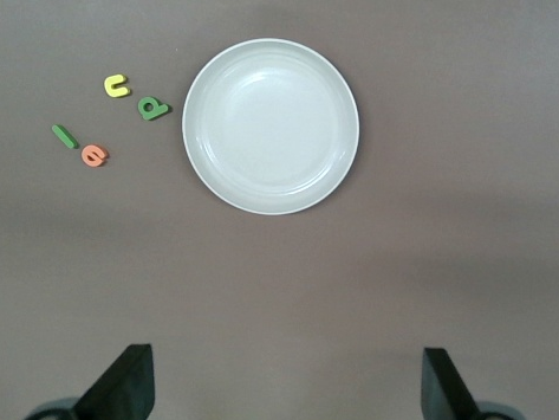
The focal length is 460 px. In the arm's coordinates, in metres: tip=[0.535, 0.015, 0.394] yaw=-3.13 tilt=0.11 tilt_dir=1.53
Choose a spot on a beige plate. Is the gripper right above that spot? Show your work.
Beige plate: pixel (270, 126)
Going straight down, the gripper lands at: (311, 168)
Offset right in the image ≈ -0.047 m
Offset up in the image ≈ 0.051 m
Image right, in the arm's axes = (cos(yaw), sin(yaw)) = (cos(-3.13), sin(-3.13)) = (-1.000, -0.012)
Image up, in the arm's axes = (-sin(yaw), cos(yaw)) = (0.012, -1.000)
Move = offset right · image right + offset up · image up = -0.047 · (-1.000, -0.012) + 0.051 · (0.012, -1.000) = (0.048, -0.050) m
Goal = tip + move = (0.535, 0.015) + (0.048, -0.050) = (0.583, -0.035) m
Length of the move = √(0.048² + (-0.050)²) = 0.069 m
Lined up (within 0.02 m)? 0.069 ≥ 0.02, so no
